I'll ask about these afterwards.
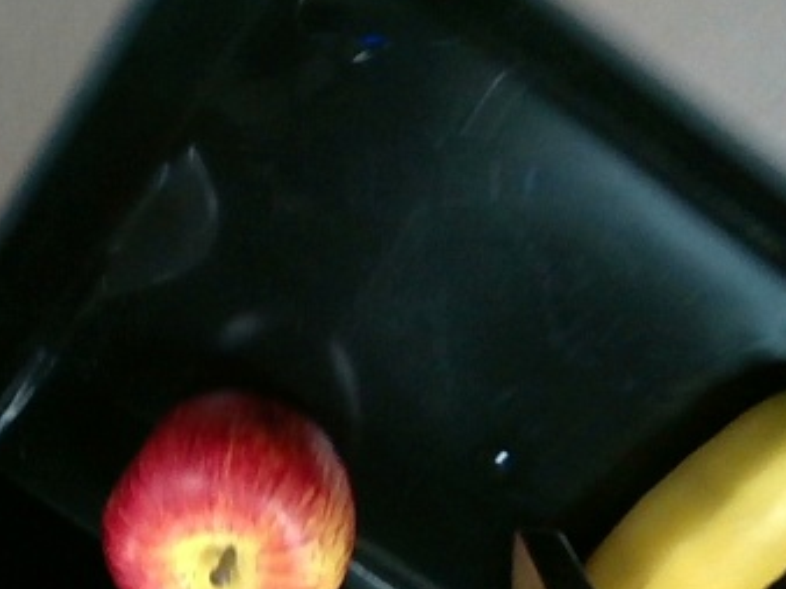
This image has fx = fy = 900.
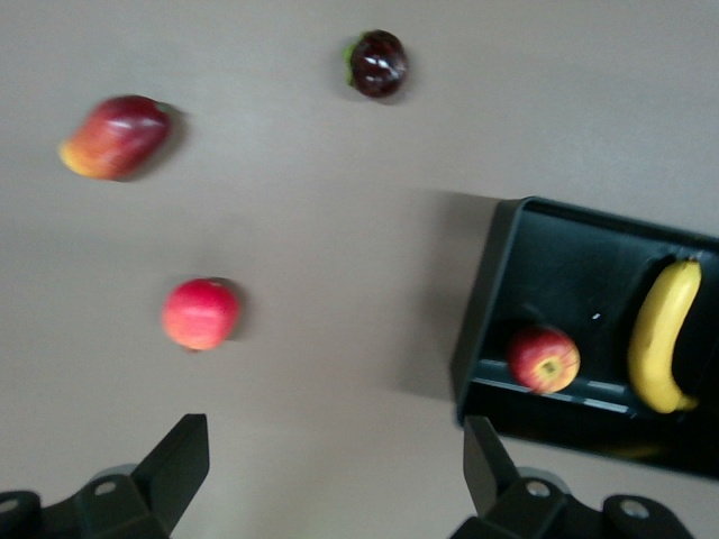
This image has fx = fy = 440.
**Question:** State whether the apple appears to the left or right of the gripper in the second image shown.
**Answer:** right

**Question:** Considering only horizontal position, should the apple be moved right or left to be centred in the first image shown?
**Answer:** right

